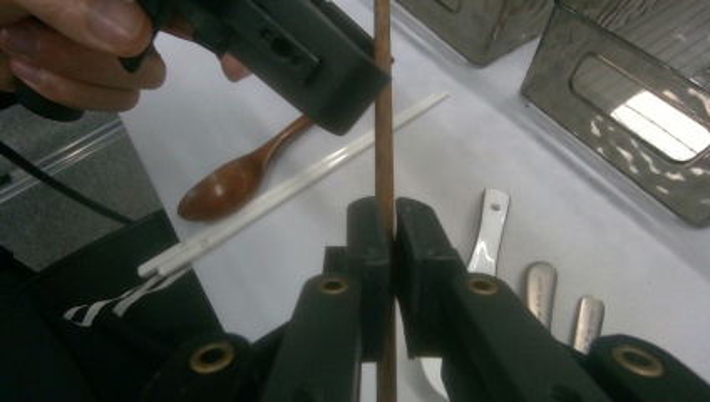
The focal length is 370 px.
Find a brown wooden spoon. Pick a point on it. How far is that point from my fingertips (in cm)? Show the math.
Where the fingertips would meet: pixel (383, 222), depth ≈ 11.2 cm
Brown wooden spoon: pixel (238, 171), depth ≈ 25.0 cm
Forward = object depth - fingertip depth = 25.0 - 11.2 = 13.8 cm
Right of the fingertips ≈ -8.9 cm
Down from the fingertips ≈ -2.7 cm
Total distance = sqrt(forward^2 + right^2 + down^2) = sqrt(13.8^2 + (-8.9)^2 + (-2.7)^2) = 16.6 cm
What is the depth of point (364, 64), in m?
0.094
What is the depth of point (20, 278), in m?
0.369
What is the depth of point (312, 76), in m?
0.096
